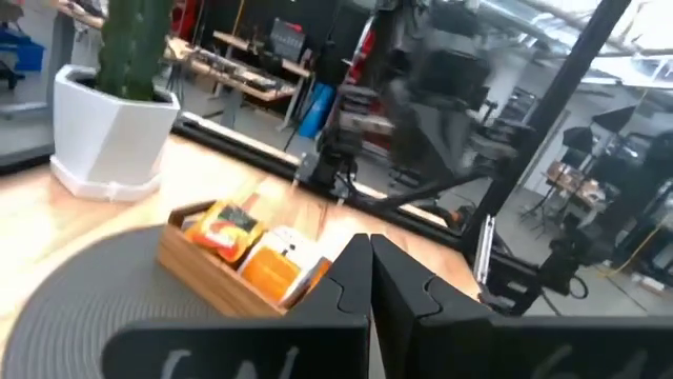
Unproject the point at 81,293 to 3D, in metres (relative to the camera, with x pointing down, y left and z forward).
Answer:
(0.092, 0.237, 0.309)

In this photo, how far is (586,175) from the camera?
469.6 cm

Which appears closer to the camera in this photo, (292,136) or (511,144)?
(511,144)

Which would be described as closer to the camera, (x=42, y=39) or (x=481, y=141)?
(x=481, y=141)

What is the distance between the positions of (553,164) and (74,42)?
5.64 meters

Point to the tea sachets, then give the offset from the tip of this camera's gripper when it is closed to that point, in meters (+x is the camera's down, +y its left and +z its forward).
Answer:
[276,266], offset (0.061, 0.078, 0.256)

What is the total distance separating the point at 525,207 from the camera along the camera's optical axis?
5.12 m

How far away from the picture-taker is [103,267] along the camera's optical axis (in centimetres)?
34.4

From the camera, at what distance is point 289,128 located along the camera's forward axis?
4.58 metres

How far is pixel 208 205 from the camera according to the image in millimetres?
404

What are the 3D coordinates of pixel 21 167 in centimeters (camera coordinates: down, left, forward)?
(-3.1, 40.1, 42.6)

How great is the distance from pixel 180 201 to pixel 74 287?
0.21m

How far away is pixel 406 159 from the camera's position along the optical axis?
29.8 cm

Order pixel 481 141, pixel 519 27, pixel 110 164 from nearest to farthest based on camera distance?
1. pixel 481 141
2. pixel 110 164
3. pixel 519 27

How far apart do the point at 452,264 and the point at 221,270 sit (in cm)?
51.7

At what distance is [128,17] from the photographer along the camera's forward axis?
382 mm

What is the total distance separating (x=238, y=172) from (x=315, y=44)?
4.31m

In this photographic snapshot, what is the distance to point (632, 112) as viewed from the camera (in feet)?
14.50
